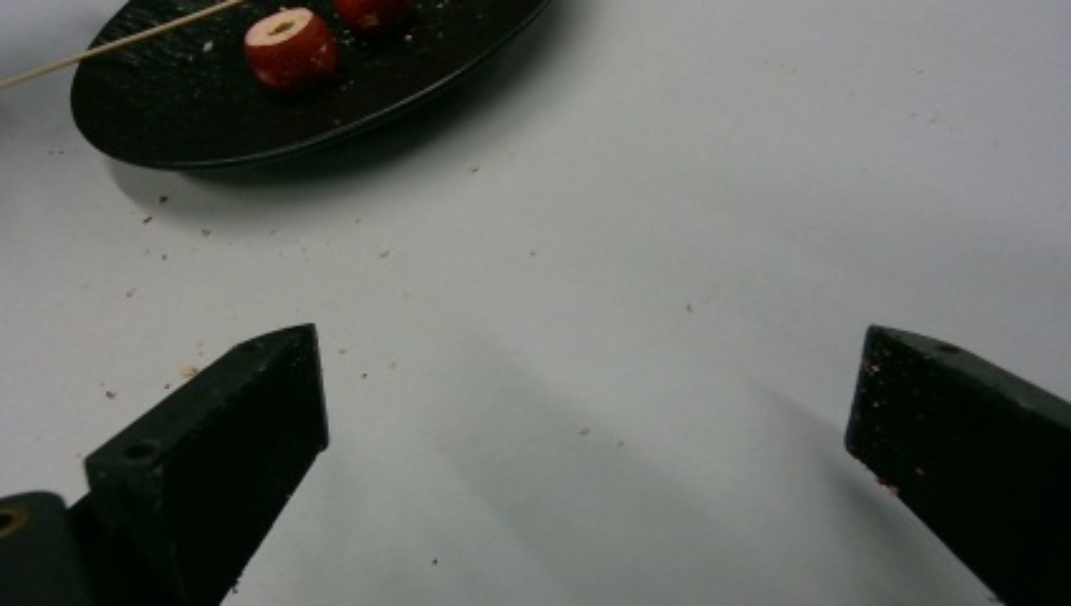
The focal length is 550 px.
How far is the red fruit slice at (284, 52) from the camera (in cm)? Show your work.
Actual span ~ 3.0 cm
Opposite edges: (252, 69), (329, 31)
Apparent span = sqrt((329 - 252)**2 + (69 - 31)**2) = 86 px
Depth = focal length * actual span / apparent span = 550 * 3.0 / 86 = 19.2 cm
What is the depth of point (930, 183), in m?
0.135
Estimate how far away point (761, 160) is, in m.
0.150
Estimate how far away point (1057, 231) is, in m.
0.121
